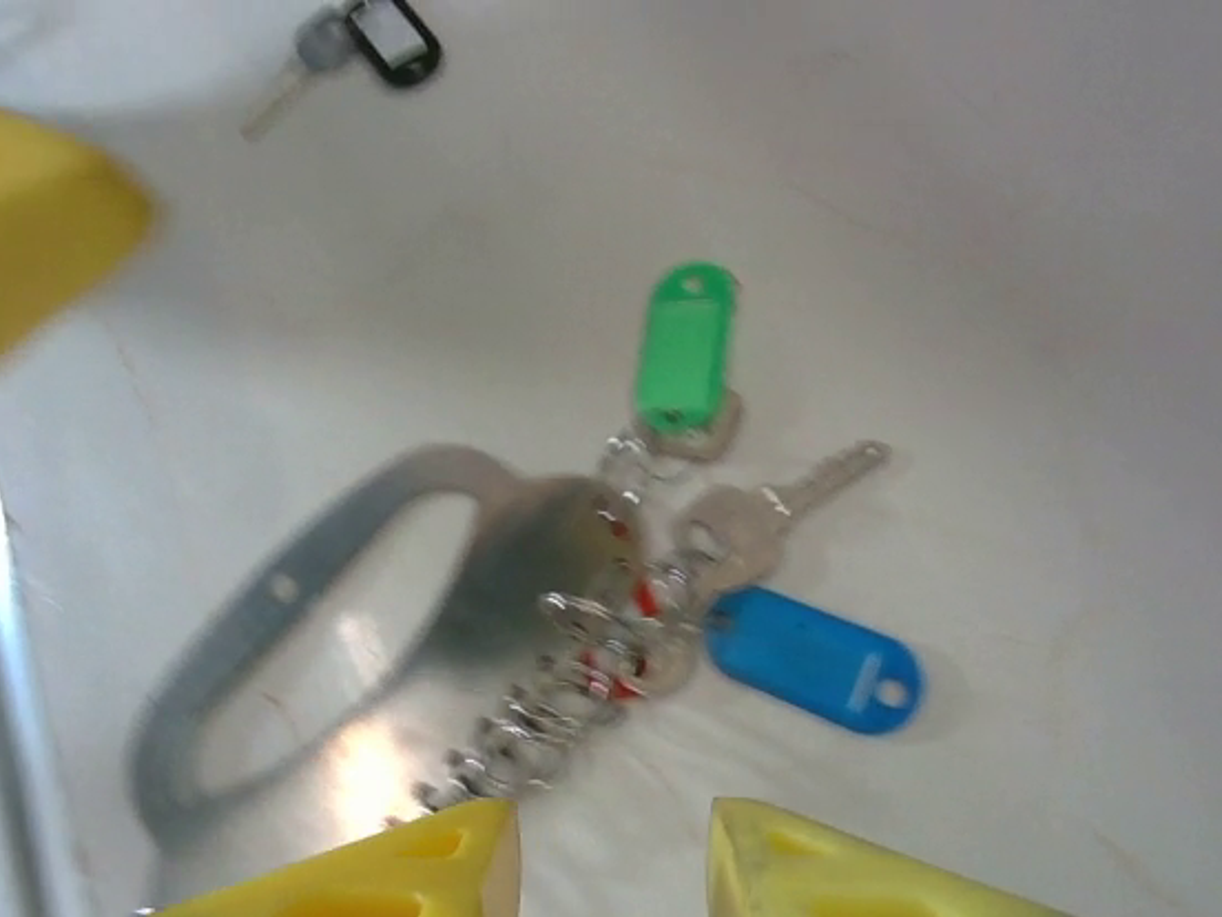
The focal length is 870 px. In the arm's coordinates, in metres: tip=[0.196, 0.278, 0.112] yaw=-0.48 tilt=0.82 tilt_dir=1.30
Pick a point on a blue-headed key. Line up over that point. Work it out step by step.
Blue-headed key: at (811, 656)
Going straight down, the gripper lands at: (714, 835)
Error right in the image ≈ 0.022 m
Error up in the image ≈ 0.037 m
Image right, in the arm's axes = (cos(yaw), sin(yaw)) = (cos(-0.48), sin(-0.48)) = (0.887, -0.462)
Image up, in the arm's axes = (-sin(yaw), cos(yaw)) = (0.462, 0.887)
Move = error right × image right + error up × image up = 0.022 × (0.887, -0.462) + 0.037 × (0.462, 0.887) = (0.037, 0.023) m
Goal = tip + move = (0.196, 0.278) + (0.037, 0.023) = (0.233, 0.301) m
Length of the move = √(0.037² + 0.023²) = 0.044 m
Lined up to begin with (within 0.02 m)? 0.044 ≥ 0.02, so no
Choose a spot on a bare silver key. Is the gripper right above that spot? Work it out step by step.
Bare silver key: at (784, 497)
Going straight down, the gripper lands at: (714, 835)
Error right in the image ≈ 0.019 m
Error up in the image ≈ 0.076 m
Image right, in the arm's axes = (cos(yaw), sin(yaw)) = (cos(-0.48), sin(-0.48)) = (0.887, -0.462)
Image up, in the arm's axes = (-sin(yaw), cos(yaw)) = (0.462, 0.887)
Move = error right × image right + error up × image up = 0.019 × (0.887, -0.462) + 0.076 × (0.462, 0.887) = (0.052, 0.059) m
Goal = tip + move = (0.196, 0.278) + (0.052, 0.059) = (0.248, 0.337) m
Length of the move = √(0.052² + 0.059²) = 0.079 m
Lined up (within 0.02 m)? 0.079 ≥ 0.02, so no
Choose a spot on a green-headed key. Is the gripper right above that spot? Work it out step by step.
Green-headed key: at (685, 355)
Going straight down, the gripper lands at: (714, 835)
Error right in the image ≈ -0.003 m
Error up in the image ≈ 0.114 m
Image right, in the arm's axes = (cos(yaw), sin(yaw)) = (cos(-0.48), sin(-0.48)) = (0.887, -0.462)
Image up, in the arm's axes = (-sin(yaw), cos(yaw)) = (0.462, 0.887)
Move = error right × image right + error up × image up = -0.003 × (0.887, -0.462) + 0.114 × (0.462, 0.887) = (0.050, 0.103) m
Goal = tip + move = (0.196, 0.278) + (0.050, 0.103) = (0.246, 0.381) m
Length of the move = √(0.050² + 0.103²) = 0.114 m
Lined up (within 0.02 m)? 0.114 ≥ 0.02, so no
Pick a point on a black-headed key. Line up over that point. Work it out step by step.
Black-headed key: at (377, 40)
Going straight down, the gripper lands at: (714, 835)
Error right in the image ≈ -0.102 m
Error up in the image ≈ 0.246 m
Image right, in the arm's axes = (cos(yaw), sin(yaw)) = (cos(-0.48), sin(-0.48)) = (0.887, -0.462)
Image up, in the arm's axes = (-sin(yaw), cos(yaw)) = (0.462, 0.887)
Move = error right × image right + error up × image up = -0.102 × (0.887, -0.462) + 0.246 × (0.462, 0.887) = (0.023, 0.265) m
Goal = tip + move = (0.196, 0.278) + (0.023, 0.265) = (0.219, 0.543) m
Length of the move = √(0.023² + 0.265²) = 0.266 m
Lined up to begin with (within 0.02 m)? 0.266 ≥ 0.02, so no
